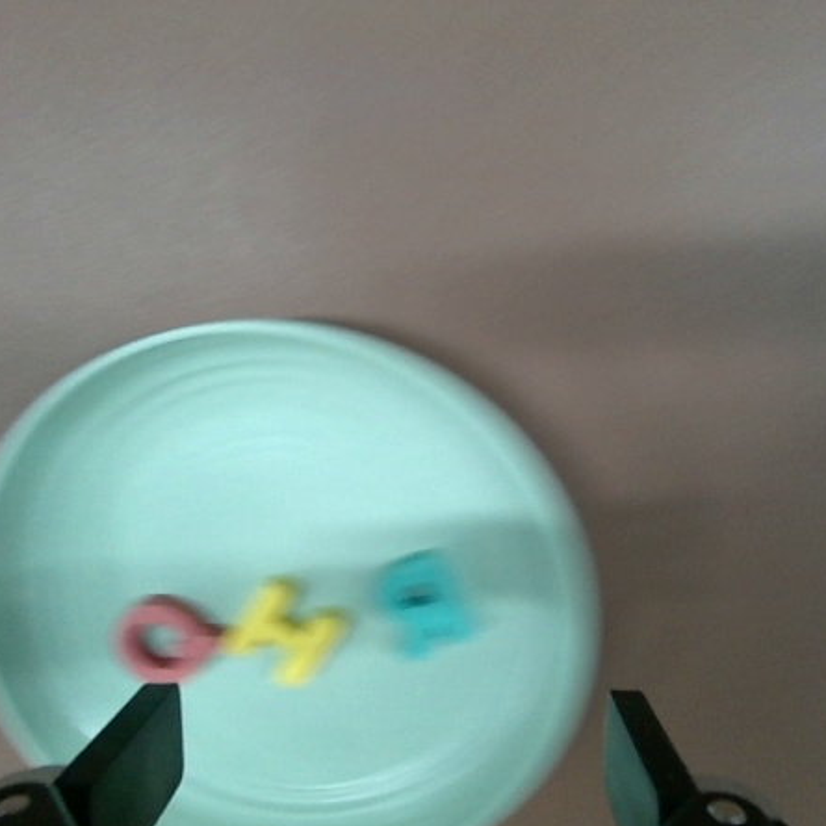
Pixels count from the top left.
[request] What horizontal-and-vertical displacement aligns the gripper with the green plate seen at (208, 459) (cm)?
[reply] left: 6.6; up: 5.4
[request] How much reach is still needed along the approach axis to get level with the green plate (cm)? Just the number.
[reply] 7.8
